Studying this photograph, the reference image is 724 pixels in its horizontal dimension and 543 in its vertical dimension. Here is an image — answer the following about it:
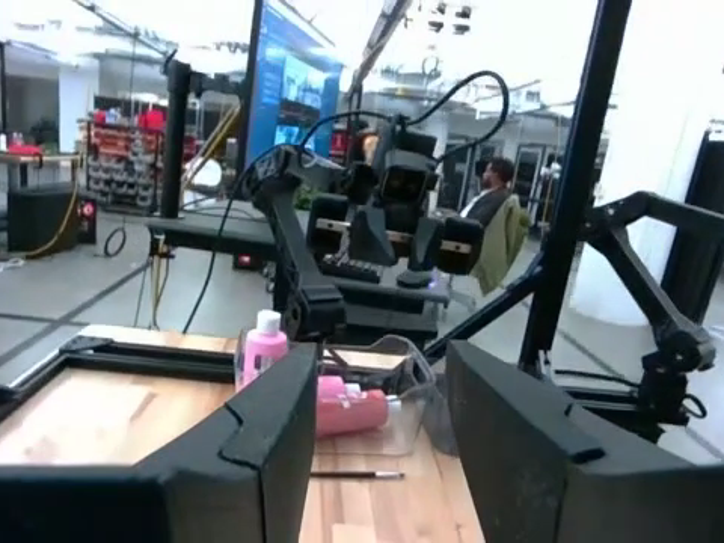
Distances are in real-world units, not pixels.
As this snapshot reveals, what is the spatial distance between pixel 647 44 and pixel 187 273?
12.837 feet

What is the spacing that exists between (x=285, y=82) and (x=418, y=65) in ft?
13.23

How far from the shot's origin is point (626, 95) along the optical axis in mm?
3886

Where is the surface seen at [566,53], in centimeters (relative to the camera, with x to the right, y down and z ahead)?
(187.3, -200.5, 457.1)

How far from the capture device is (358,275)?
48.32 inches

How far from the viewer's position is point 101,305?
3.17 metres

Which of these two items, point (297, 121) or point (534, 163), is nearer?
point (297, 121)

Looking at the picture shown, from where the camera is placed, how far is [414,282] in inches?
47.90

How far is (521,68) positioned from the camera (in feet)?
15.30

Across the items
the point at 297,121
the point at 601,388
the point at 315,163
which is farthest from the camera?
the point at 297,121

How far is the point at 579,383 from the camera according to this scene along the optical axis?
888 mm

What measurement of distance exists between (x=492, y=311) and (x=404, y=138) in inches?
12.91

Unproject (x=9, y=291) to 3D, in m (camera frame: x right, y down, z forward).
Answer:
(-2.358, 0.136, 3.130)

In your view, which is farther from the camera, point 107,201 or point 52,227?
point 107,201

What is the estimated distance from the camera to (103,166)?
4.77 meters

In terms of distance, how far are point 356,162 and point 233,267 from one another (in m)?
3.95

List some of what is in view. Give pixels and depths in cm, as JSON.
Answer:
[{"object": "pink bottles", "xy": [350, 408], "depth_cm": 63.6}]

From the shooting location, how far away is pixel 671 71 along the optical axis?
3.70m
